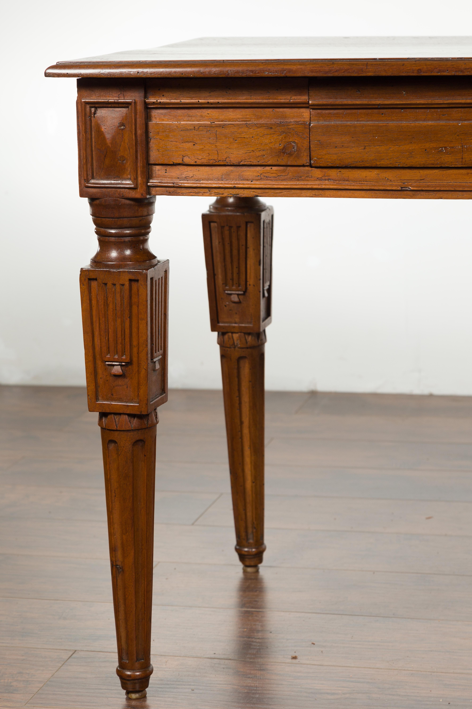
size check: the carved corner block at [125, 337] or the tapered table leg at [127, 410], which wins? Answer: the tapered table leg
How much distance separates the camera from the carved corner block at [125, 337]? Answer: 1.59 m
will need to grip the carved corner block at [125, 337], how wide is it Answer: 0.10 m
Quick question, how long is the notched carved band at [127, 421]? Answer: 0.07 m
